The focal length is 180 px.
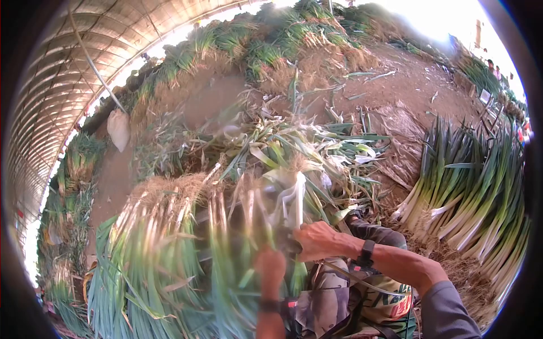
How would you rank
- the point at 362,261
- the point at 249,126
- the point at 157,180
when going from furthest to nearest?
the point at 249,126
the point at 157,180
the point at 362,261

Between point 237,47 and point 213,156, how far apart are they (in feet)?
4.920

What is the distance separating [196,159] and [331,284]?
45.71 inches

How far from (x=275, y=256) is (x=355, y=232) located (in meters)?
0.362

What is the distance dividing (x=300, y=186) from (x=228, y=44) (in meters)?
2.080

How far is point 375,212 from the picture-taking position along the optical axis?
75.0 cm

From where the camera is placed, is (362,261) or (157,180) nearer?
(362,261)

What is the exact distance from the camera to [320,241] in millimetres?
339

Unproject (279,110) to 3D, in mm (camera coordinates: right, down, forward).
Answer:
(65, -523, 1303)

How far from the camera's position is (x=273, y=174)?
66.8cm

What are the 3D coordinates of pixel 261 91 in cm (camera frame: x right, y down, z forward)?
(-9.2, -77.2, 145.2)

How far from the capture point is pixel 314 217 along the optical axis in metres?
0.564

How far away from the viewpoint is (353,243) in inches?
12.52

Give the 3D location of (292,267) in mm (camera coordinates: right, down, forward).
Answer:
(62, 269, 466)

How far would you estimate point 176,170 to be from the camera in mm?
1206

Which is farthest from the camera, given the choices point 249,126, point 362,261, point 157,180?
point 249,126

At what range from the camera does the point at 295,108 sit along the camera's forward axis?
1.238 m

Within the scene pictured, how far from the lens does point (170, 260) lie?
50.6cm

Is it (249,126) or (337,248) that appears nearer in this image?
(337,248)

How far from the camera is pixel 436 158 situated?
1.956 ft

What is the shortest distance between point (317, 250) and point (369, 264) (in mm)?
121

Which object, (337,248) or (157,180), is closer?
(337,248)

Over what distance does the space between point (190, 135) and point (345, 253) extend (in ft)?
4.590
